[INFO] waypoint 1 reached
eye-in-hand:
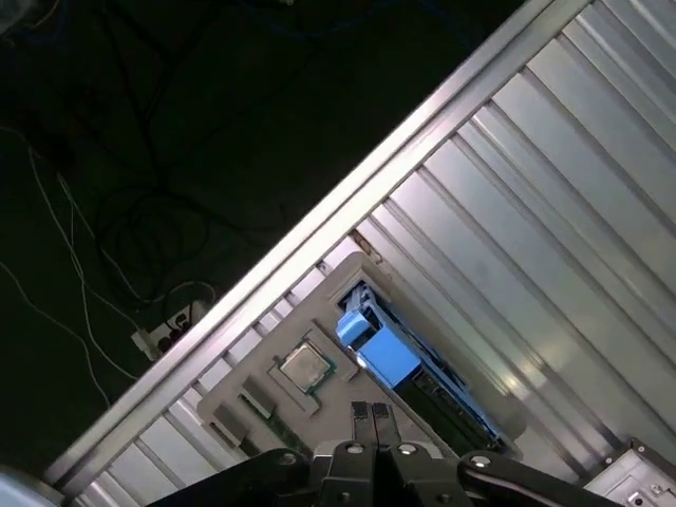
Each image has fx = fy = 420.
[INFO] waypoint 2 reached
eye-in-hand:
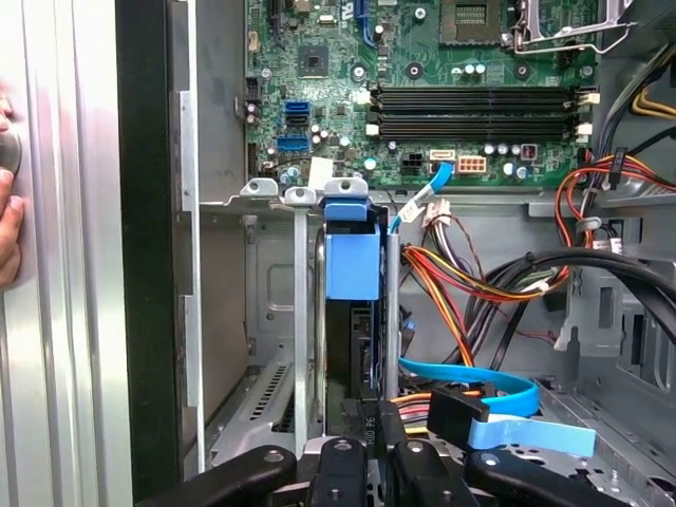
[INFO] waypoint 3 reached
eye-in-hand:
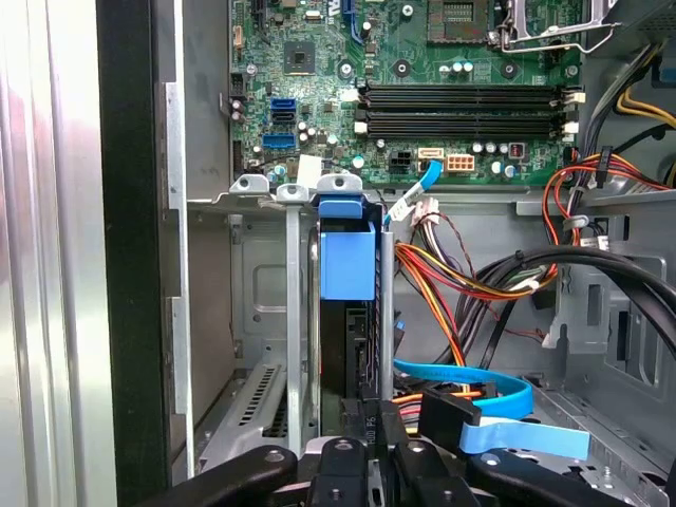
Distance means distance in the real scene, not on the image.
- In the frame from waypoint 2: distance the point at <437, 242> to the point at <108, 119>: 272 mm
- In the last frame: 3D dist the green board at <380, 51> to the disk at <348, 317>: 213 mm
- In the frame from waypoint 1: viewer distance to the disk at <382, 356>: 210 mm
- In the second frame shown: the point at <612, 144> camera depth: 304 mm
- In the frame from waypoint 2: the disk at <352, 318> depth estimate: 172 mm
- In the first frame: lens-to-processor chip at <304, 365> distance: 354 mm
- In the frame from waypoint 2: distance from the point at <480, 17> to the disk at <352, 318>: 246 mm
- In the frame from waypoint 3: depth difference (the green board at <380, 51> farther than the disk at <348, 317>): 126 mm
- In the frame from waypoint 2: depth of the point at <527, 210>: 309 mm
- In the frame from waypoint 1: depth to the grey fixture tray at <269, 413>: 347 mm
